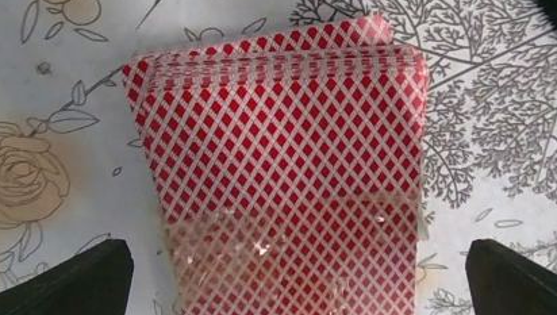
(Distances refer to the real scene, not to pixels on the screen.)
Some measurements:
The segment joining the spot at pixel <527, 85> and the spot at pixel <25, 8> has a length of 130 millimeters.
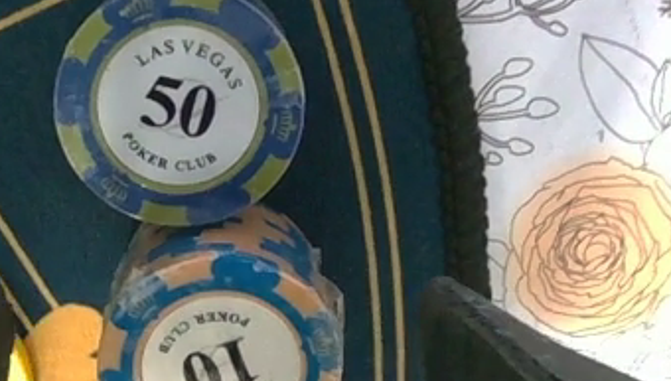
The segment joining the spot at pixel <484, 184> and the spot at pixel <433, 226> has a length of 13 millimeters.
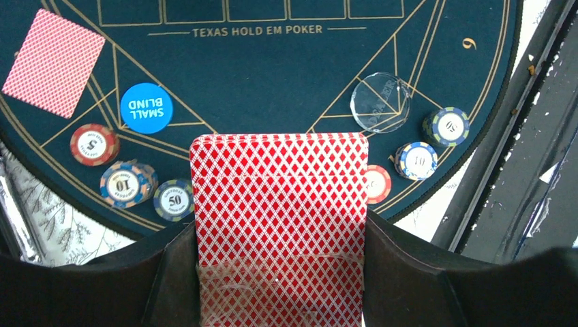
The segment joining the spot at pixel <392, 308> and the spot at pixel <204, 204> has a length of 70 millimeters.
